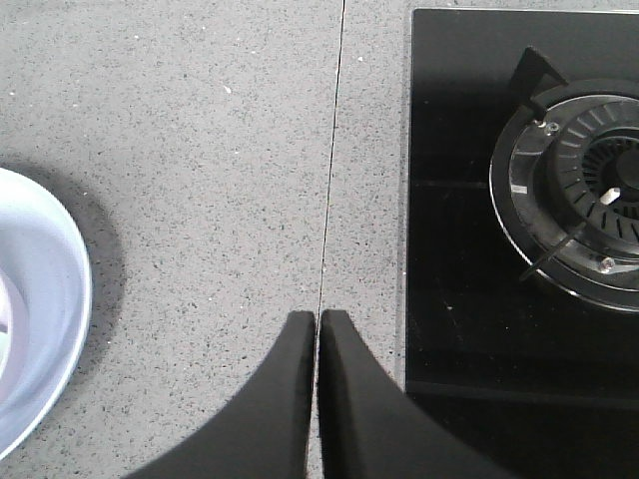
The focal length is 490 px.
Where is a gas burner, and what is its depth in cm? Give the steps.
Position in the image: (564, 165)
Edges: (564, 77), (564, 288)
Span in the image = 288 - 77 = 211 px
True span ≈ 14.1 cm
Distance from the camera = focal length · true span / span in the image = 490 · 14.1 / 211 = 32.7 cm
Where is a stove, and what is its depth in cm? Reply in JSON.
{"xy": [522, 283], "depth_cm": 33.7}
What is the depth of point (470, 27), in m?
0.432
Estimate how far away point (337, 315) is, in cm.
11.0
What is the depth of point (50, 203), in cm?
35.6
